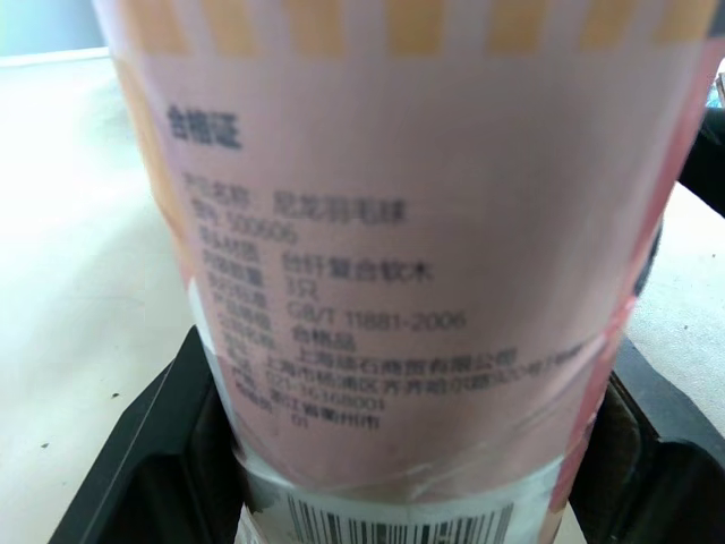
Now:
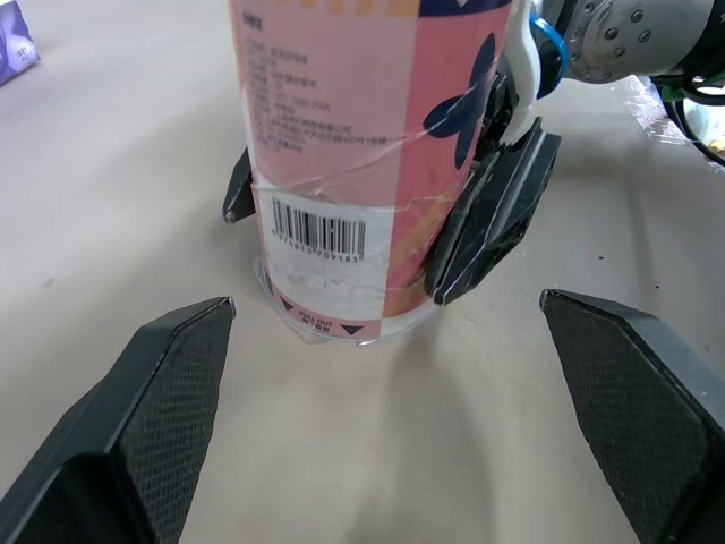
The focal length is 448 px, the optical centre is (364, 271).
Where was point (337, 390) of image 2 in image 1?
out of view
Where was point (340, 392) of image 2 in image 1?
out of view
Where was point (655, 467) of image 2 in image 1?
on the gripper
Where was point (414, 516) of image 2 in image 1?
out of view
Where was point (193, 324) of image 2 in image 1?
on the gripper
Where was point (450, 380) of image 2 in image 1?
out of view
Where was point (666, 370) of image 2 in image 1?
on the gripper
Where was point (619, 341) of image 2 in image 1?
on the gripper
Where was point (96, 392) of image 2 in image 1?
on the gripper
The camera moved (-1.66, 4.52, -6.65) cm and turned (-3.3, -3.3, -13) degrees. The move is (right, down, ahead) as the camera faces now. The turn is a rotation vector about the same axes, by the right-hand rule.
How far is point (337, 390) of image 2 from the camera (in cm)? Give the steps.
Match in image 1: out of view, so can't triangulate
Depth by eye ≈ 12.6 cm
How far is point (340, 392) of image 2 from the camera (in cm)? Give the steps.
Match in image 1: out of view, so can't triangulate
Depth by eye ≈ 12.5 cm
